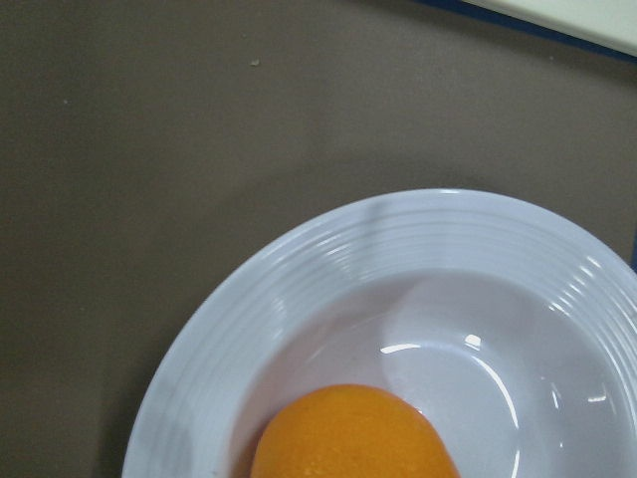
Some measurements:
[request] How far from the camera would you say the point at 149,191 is?
(A) 0.180 m (B) 0.561 m (C) 0.990 m (D) 0.318 m
[reply] A
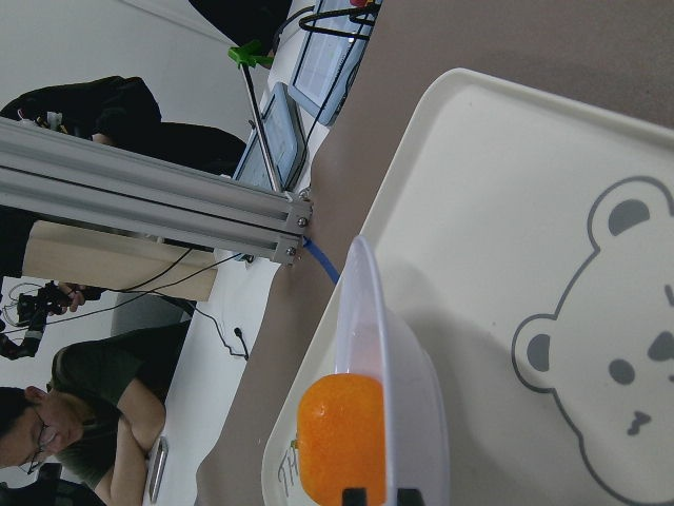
[request] How far from the camera would you say the point at 388,373 is?
(A) 0.115 m (B) 0.182 m
[reply] B
